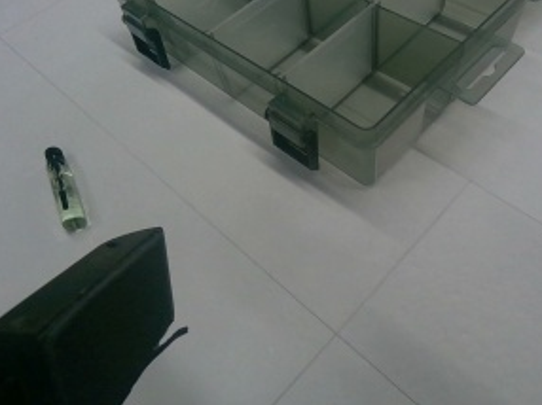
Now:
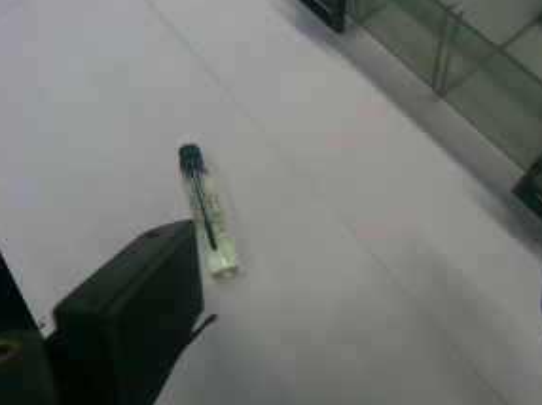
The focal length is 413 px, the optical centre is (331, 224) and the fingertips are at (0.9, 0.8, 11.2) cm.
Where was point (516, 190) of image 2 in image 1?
[273, 141]
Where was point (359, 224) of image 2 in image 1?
[176, 182]
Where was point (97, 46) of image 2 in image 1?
out of view
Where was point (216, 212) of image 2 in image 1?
[69, 186]
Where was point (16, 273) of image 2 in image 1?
out of view
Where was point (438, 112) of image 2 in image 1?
[233, 108]
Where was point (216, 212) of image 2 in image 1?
[70, 186]
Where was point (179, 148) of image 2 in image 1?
[45, 150]
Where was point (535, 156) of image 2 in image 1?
[265, 109]
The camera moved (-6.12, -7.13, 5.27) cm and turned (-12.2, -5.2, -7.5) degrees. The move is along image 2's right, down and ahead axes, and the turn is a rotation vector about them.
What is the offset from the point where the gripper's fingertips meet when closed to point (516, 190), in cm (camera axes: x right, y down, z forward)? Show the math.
Match in image 1: (273, 141)
Lens distortion: small
Corrected for the turn = (273, 141) rotated by (12.2, 5.2, 7.5) degrees = (326, 40)
Disparity in x = 326 - 516 = -190 px
Pixels from centre = 326 - 331 = -5 px
Depth = (focal length * move right - pixels from centre * move ahead) / disparity = (413 * (-6.12) - (-5) * 5.27) / (-190) = (-2527.56 - (-26.35)) / (-190) = -2501.21 / (-190) = 13.2 cm
Right of the camera = (x - centre x) * depth / focal length = (516 - 331) * 13.2 / 413 = 5.9 cm
Down from the camera = (y - centre y) * depth / focal length = (190 - 224) * 13.2 / 413 = -1.1 cm
Offset = (right, down, depth) - fingertips = (5.9, -1.1, 13.2) - (0.9, 0.8, 11.2) = (5.0, -1.9, 2.0) cm
Between the fingers? no
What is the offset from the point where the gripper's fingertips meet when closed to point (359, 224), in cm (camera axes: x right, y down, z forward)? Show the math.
Match in image 1: (176, 182)
Lens distortion: small
Corrected for the turn = (176, 182) rotated by (12.2, 5.2, 7.5) degrees = (224, 74)
Disparity in y = 74 - 224 = -150 px
Pixels from centre = 74 - 224 = -150 px
Depth = (focal length * move down - pixels from centre * move ahead) / disparity = (413 * (-7.13) - (-150) * 5.27) / (-150) = (-2944.69 - (-790.5)) / (-150) = -2154.19 / (-150) = 14.4 cm
Right of the camera = (x - centre x) * depth / focal length = (359 - 331) * 14.4 / 413 = 1.0 cm
Down from the camera = (y - centre y) * depth / focal length = (224 - 224) * 14.4 / 413 = 0.0 cm
Offset = (right, down, depth) - fingertips = (1.0, 0.0, 14.4) - (0.9, 0.8, 11.2) = (0.1, -0.8, 3.2) cm
Between the fingers? no
